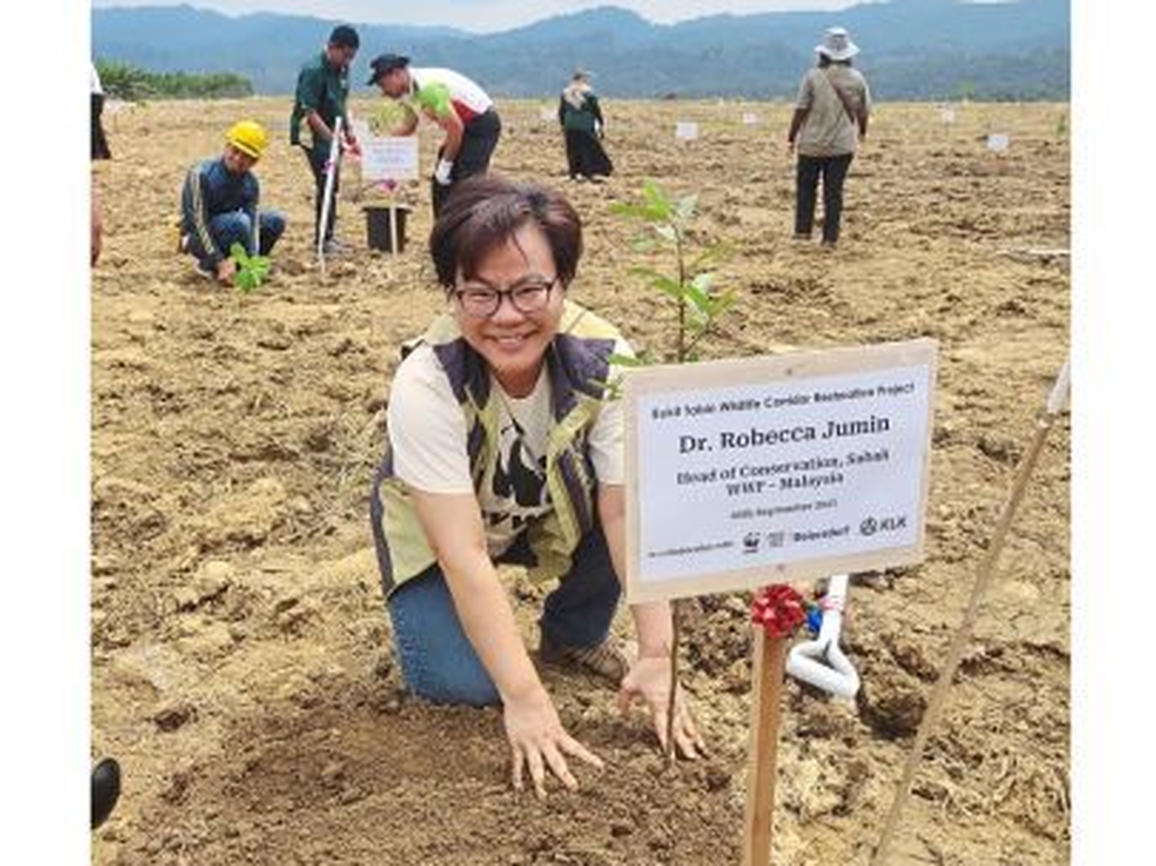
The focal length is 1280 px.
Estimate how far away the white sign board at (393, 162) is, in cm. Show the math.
Opposite edges: (359, 158), (420, 158)
Physical size ~ 32.2 cm
Apparent size = 420 - 359 = 61 px
Distance from the camera = focal length * physical size / apparent size = 1280 * 32.2 / 61 = 675.7 cm
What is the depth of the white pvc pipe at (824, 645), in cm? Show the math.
Opposite edges: (832, 576), (846, 701)
Physical size ~ 27.4 cm
Apparent size = sqrt((846 - 832)**2 + (701 - 576)**2) = 126 px
Distance from the camera = focal length * physical size / apparent size = 1280 * 27.4 / 126 = 278.3 cm
